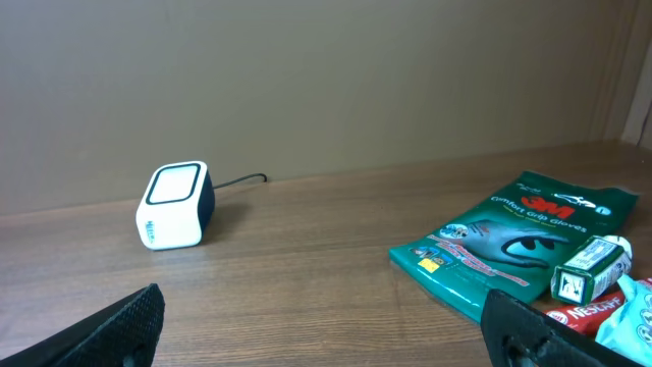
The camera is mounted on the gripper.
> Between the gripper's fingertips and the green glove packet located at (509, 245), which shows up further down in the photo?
In the photo, the gripper's fingertips appear further down.
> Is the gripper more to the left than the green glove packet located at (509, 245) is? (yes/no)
yes
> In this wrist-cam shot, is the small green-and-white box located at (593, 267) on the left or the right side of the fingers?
Pretty sure it's right.
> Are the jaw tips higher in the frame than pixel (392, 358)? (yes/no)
Yes.
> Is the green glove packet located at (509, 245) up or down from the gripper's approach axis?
You'd move down.
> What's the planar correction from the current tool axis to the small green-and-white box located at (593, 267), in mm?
You'd move 233 millimetres right and 113 millimetres down.
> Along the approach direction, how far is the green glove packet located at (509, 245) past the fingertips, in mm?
232 millimetres more.
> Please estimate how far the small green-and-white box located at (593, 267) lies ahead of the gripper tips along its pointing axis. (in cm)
Approx. 15.7 centimetres.
